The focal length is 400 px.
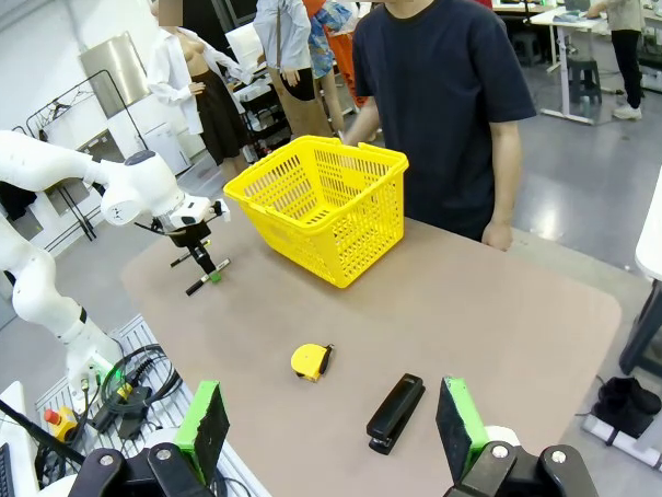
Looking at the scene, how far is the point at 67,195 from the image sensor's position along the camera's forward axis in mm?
3748

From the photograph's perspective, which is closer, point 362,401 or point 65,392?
point 362,401

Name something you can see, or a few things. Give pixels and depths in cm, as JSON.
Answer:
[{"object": "yellow tape measure", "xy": [310, 361], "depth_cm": 63.7}, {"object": "black stapler", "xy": [397, 413], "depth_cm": 50.4}]

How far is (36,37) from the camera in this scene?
9.477 ft

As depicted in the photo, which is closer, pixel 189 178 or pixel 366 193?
pixel 366 193

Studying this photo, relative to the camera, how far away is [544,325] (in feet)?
1.88

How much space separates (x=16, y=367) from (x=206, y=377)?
307.7cm

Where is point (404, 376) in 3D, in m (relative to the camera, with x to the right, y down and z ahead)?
(0.107, 0.185, 0.551)

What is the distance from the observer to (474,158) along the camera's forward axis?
2.919 feet

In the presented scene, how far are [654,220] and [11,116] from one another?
487.9cm

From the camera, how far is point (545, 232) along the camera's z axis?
202.6 cm

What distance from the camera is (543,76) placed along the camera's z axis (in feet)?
12.28

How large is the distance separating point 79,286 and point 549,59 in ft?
19.05

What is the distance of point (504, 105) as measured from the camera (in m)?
0.75

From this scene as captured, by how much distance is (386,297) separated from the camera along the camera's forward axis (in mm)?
731

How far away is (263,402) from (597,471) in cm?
126.2

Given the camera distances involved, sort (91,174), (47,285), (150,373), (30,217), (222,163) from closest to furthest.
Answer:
(91,174), (47,285), (150,373), (222,163), (30,217)

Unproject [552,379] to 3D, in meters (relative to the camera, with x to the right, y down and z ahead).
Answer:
(0.328, 0.191, 0.502)
